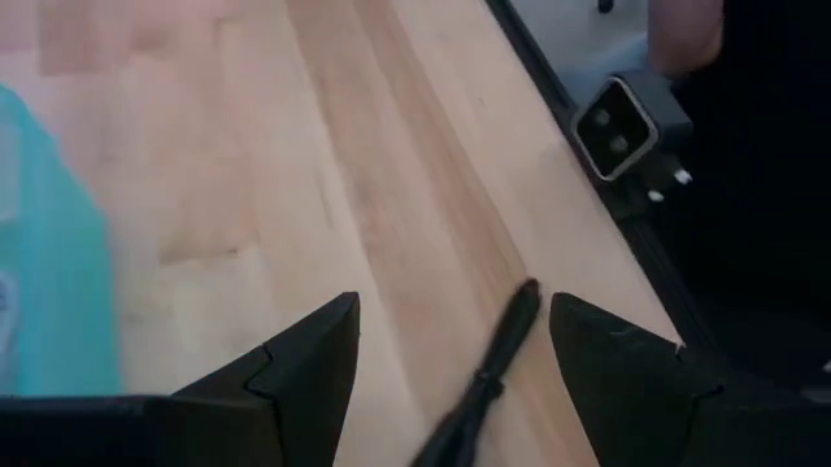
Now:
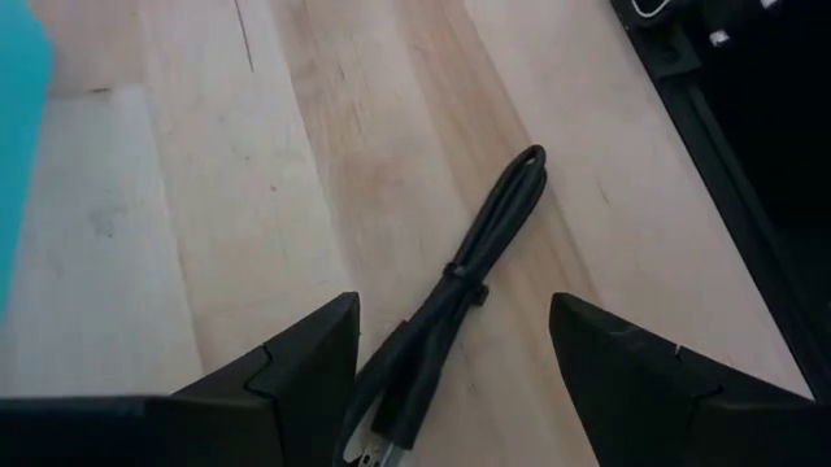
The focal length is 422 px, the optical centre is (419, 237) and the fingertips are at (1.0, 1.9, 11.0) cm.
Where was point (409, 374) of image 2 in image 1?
[456, 452]
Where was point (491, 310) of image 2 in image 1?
[507, 402]
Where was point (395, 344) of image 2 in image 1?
[445, 430]
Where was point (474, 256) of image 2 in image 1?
[494, 362]
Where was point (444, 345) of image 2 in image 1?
[475, 428]
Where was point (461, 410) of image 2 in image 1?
out of view
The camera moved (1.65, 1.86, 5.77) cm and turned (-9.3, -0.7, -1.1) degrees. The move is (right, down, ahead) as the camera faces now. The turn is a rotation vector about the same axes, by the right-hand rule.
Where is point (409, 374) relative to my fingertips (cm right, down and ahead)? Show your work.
Same point in image 1: (456, 452)
Lens distortion: small
Without the rotation = (456, 452) rotated by (9.3, 0.7, 1.1) degrees = (455, 372)
Parallax in x = 455 - 409 = 46 px
Pixels from centre = 455 - 419 = 36 px
Depth = (focal length * move right - pixels from centre * move ahead) / parallax = (422 * 1.65 - 36 * 5.77) / 46 = (696.3 - 207.72) / 46 = 488.58 / 46 = 10.6 cm
Right of the camera = (x - centre x) * depth / focal length = (409 - 419) * 10.6 / 422 = -0.3 cm
Down from the camera = (y - centre y) * depth / focal length = (374 - 237) * 10.6 / 422 = 3.4 cm
From the fingertips = (right, down, depth) - fingertips = (-0.3, 3.4, 10.6) - (1.0, 1.9, 11.0) = (-1.3, 1.5, -0.4) cm
Between the fingers? maybe
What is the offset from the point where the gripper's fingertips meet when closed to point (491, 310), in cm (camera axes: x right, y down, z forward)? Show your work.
Same point in image 1: (507, 402)
Lens distortion: small
Without the rotation = (507, 402) rotated by (9.3, 0.7, 1.1) degrees = (506, 329)
Parallax in y = 329 - 310 = 19 px
Pixels from centre = 329 - 237 = 92 px
Depth = (focal length * move down - pixels from centre * move ahead) / parallax = (422 * 1.86 - 92 * 5.77) / 19 = (784.92 - 530.84) / 19 = 254.08 / 19 = 13.4 cm
Right of the camera = (x - centre x) * depth / focal length = (491 - 419) * 13.4 / 422 = 2.3 cm
Down from the camera = (y - centre y) * depth / focal length = (310 - 237) * 13.4 / 422 = 2.3 cm
From the fingertips = (right, down, depth) - fingertips = (2.3, 2.3, 13.4) - (1.0, 1.9, 11.0) = (1.3, 0.4, 2.4) cm
Between the fingers? no
